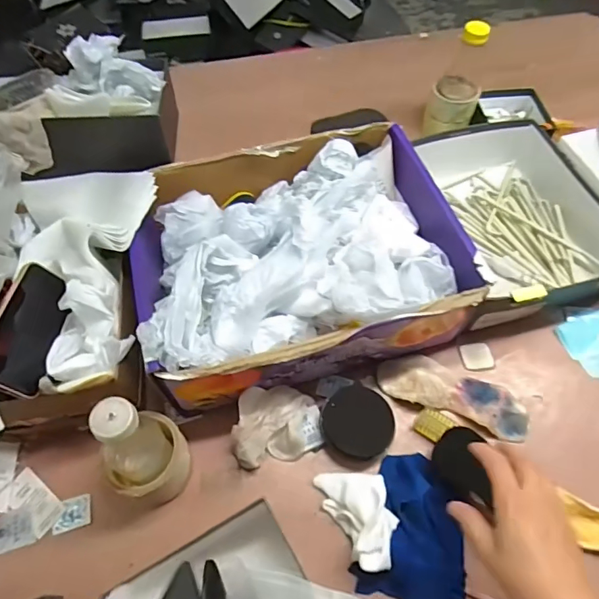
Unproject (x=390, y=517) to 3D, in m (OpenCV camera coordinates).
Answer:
(0.102, 0.243, 0.523)

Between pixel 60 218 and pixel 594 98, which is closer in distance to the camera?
pixel 60 218

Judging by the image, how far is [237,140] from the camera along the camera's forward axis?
99.3 cm

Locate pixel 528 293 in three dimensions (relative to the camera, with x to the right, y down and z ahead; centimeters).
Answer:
(29.1, -0.8, 59.5)

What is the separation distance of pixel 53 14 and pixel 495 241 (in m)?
2.434

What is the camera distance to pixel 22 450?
0.597 m

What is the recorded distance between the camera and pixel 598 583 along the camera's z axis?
523 millimetres

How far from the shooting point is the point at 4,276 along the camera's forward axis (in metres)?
0.558

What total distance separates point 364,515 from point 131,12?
2601 millimetres

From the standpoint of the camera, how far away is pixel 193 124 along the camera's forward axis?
3.075ft

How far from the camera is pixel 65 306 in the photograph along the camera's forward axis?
0.529 metres

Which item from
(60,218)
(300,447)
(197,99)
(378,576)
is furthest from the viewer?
(197,99)

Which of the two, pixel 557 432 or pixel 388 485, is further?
pixel 557 432

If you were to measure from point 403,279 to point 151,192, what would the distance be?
328 mm

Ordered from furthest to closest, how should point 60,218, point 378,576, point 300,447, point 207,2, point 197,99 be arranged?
point 207,2
point 197,99
point 60,218
point 300,447
point 378,576

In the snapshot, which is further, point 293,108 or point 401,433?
point 293,108

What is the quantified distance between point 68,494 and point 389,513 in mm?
388

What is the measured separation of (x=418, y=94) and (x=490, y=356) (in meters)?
0.628

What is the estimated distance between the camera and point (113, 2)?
229.3 centimetres

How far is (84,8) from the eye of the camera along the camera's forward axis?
7.431ft

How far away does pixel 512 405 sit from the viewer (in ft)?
2.019

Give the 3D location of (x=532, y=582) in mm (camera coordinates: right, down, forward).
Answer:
(174, 212, 351)

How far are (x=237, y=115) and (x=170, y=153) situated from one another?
1.122ft
